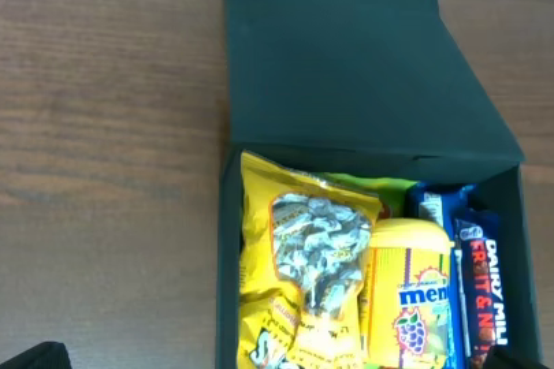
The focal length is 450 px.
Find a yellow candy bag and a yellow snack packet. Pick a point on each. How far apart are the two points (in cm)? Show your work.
Yellow candy bag: at (309, 217), depth ≈ 26.6 cm
Yellow snack packet: at (402, 298), depth ≈ 27.1 cm
Difference in the image plane ≈ 7.6 cm
Depth difference = 27.1 − 26.6 = 0.5 cm
Total distance = √(difference in the image plane² + depth difference²) = √(7.6² + 0.5²) = 7.6 cm
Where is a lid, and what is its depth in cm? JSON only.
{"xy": [352, 75], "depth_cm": 31.9}
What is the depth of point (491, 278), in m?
0.289
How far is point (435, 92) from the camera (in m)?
0.325
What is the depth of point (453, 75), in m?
0.346
